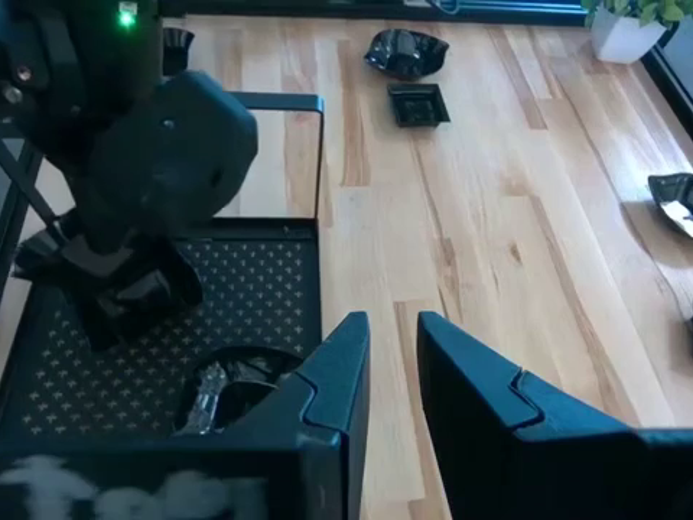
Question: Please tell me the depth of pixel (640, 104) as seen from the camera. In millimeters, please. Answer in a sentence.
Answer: It's roughly 582 mm from the lens.

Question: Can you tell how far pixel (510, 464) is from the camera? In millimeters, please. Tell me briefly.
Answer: About 62 mm from the camera.

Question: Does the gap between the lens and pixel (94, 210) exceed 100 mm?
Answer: Yes.

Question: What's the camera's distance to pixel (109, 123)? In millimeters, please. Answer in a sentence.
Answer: I'd say 218 mm.

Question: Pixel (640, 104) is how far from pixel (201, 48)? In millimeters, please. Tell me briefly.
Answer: approx 551 mm

